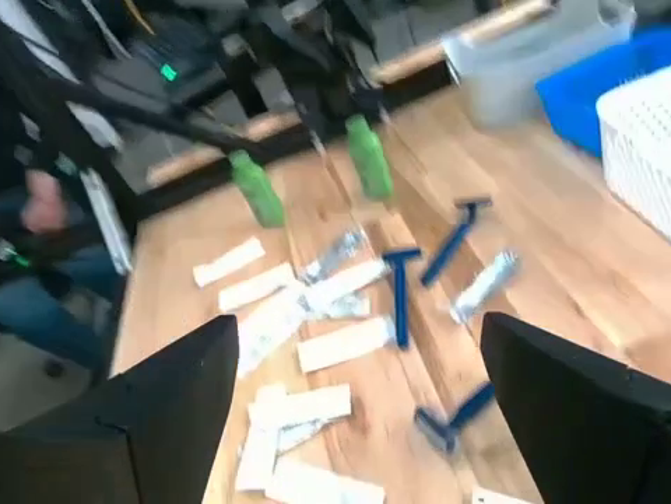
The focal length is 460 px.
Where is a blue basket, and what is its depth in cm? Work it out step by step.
Location: (659, 48)
Edges: (555, 132), (667, 28)
Span in pixels = √((667 − 555)² + (132 − 28)²) = 153 px
Actual span ≈ 15.9 cm
Distance from the camera = focal length × actual span ÷ span in pixels = 460 × 15.9 ÷ 153 = 47.8 cm
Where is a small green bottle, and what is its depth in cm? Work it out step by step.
Location: (249, 175)
Edges: (235, 153), (279, 226)
Span in pixels = √((279 − 235)² + (226 − 153)²) = 85 px
Actual span ≈ 10.6 cm
Distance from the camera = focal length × actual span ÷ span in pixels = 460 × 10.6 ÷ 85 = 57.4 cm
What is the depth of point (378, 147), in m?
0.504
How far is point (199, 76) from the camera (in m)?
0.941
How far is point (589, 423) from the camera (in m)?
0.071
